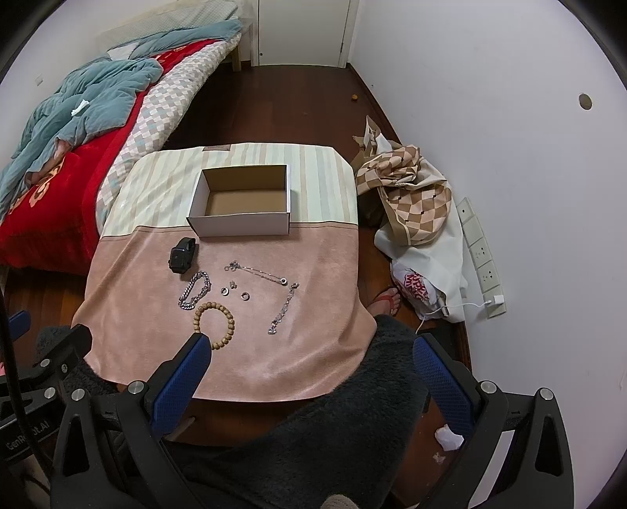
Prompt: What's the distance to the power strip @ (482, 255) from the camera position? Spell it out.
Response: six hundred ninety-three millimetres

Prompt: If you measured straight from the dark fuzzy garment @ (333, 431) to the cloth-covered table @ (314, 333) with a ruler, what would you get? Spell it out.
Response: one hundred sixty-three millimetres

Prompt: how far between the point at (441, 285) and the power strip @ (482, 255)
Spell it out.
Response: two hundred seven millimetres

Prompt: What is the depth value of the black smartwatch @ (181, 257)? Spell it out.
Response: three hundred sixty-nine millimetres

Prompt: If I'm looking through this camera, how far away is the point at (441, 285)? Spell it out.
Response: six hundred ninety-nine millimetres

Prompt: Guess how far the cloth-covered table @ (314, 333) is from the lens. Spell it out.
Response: three hundred eighty-four millimetres

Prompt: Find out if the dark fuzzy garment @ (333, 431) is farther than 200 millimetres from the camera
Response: yes

